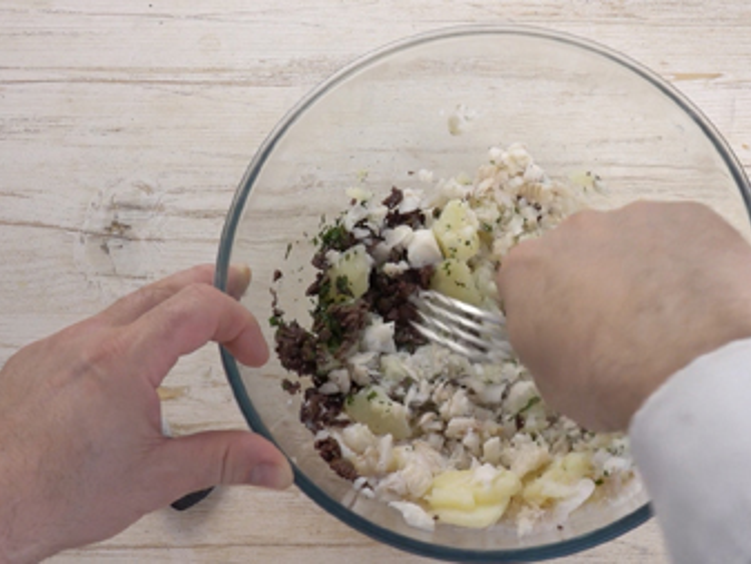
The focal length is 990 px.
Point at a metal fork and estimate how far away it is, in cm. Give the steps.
Position in the image: (462, 326)
Edge pixels: (411, 299), (513, 353)
Apparent span = sqrt((513 - 411)**2 + (353 - 299)**2) = 115 px
Physical span ~ 5.3 cm
Distance from the camera = focal length * physical span / apparent span = 990 * 5.3 / 115 = 45.6 cm
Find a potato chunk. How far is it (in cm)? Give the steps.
Position in the image: (473, 496)
Edge pixels: (428, 502), (520, 487)
Apparent span = sqrt((520 - 428)**2 + (502 - 487)**2) = 93 px
Physical span ~ 4.0 cm
Distance from the camera = focal length * physical span / apparent span = 990 * 4.0 / 93 = 42.6 cm
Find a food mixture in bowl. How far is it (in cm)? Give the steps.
Position in the image: (428, 386)
Edge pixels: (397, 190), (482, 524)
Apparent span = sqrt((482 - 397)**2 + (524 - 190)**2) = 345 px
Physical span ~ 15.8 cm
Distance from the camera = focal length * physical span / apparent span = 990 * 15.8 / 345 = 45.3 cm
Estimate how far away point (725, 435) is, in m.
0.318
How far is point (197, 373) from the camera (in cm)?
50.0
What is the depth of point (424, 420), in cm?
44.6
